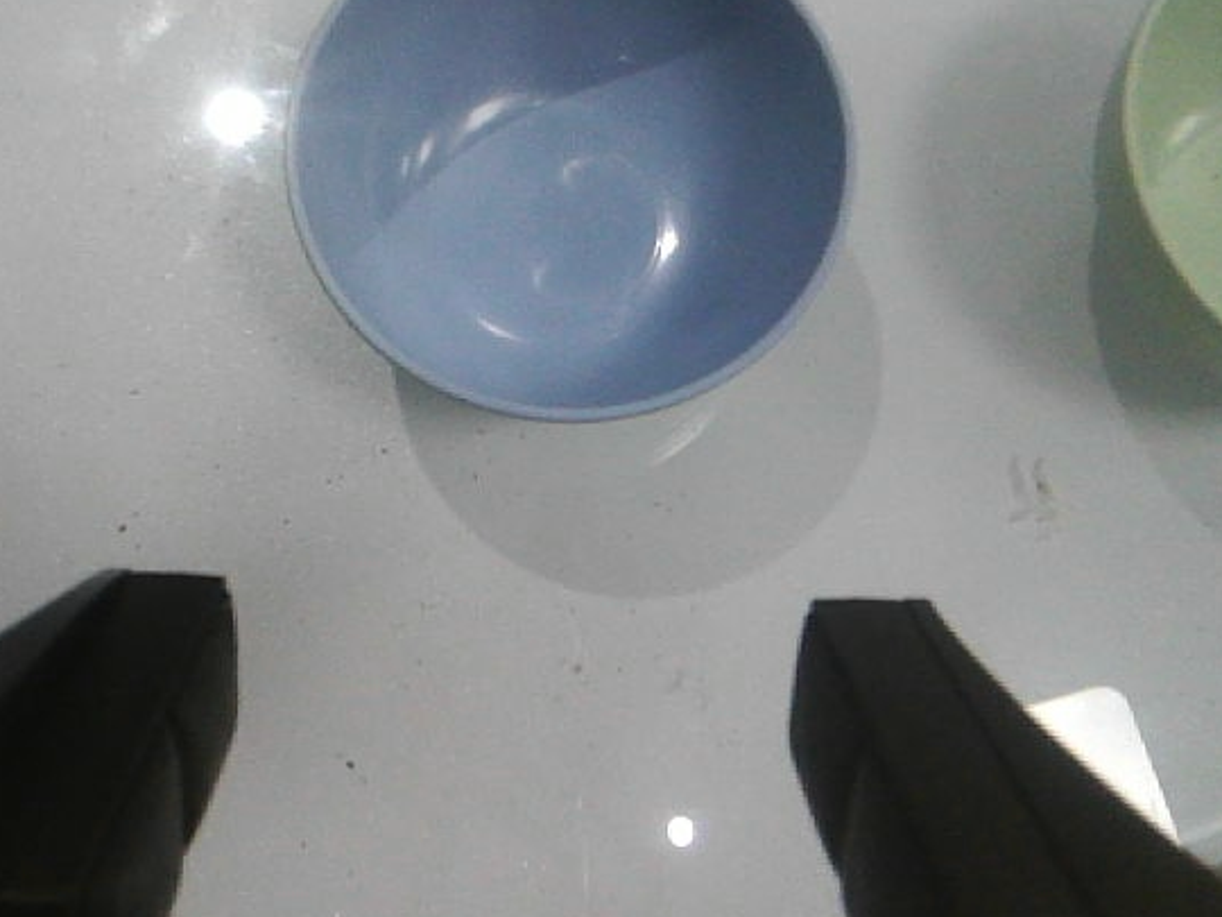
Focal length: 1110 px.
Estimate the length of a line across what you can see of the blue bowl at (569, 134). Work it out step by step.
Real size ≈ 13.2 cm
Edge pixels: (288, 167), (847, 167)
Size in the image = 847 - 288 = 559 px
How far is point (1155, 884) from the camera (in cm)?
7.2
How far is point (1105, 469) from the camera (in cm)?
30.2
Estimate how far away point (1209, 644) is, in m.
0.291
